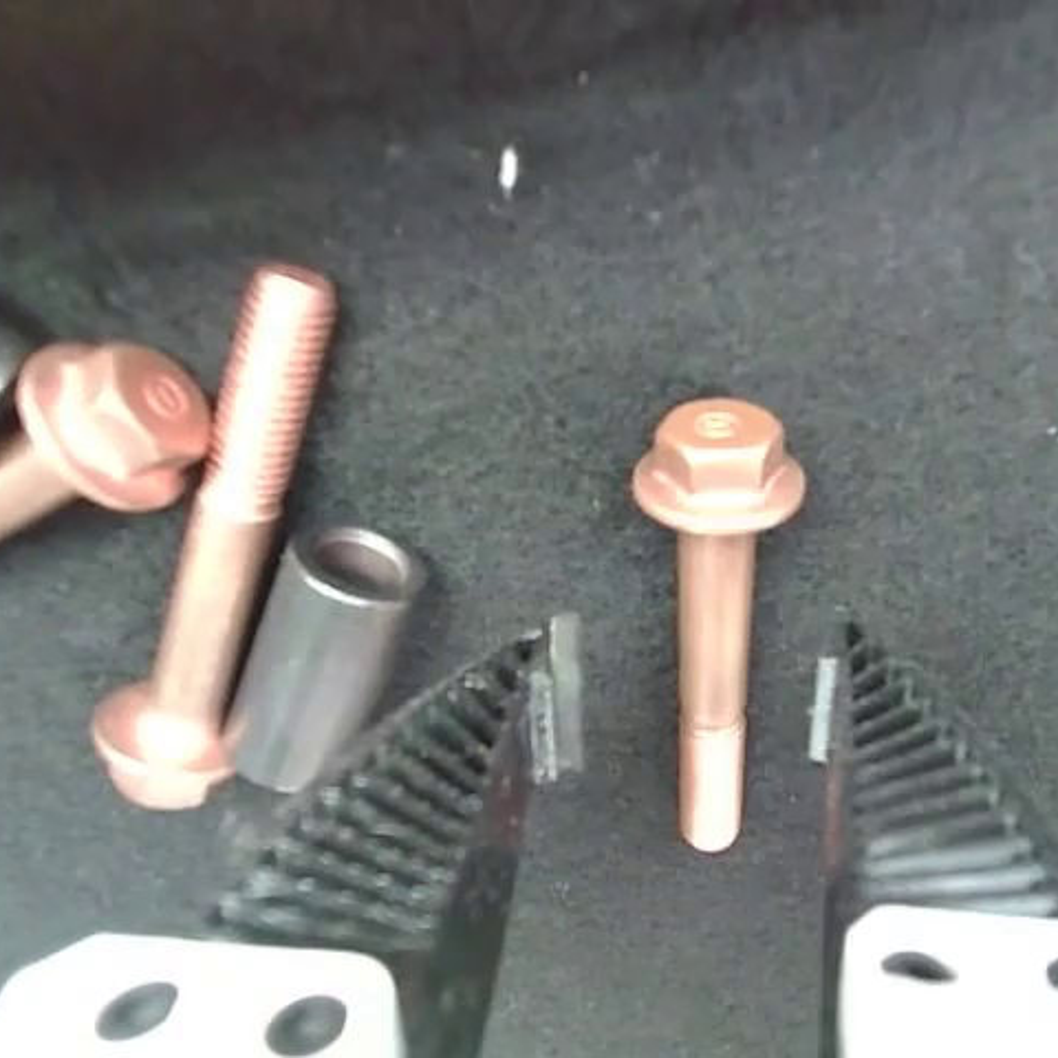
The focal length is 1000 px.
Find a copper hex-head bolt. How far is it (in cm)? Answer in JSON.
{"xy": [115, 419], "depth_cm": 10.7}
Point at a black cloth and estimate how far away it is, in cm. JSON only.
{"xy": [1037, 258], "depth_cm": 11.3}
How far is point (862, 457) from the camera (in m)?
0.124
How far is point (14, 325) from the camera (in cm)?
11.1
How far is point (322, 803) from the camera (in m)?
0.094
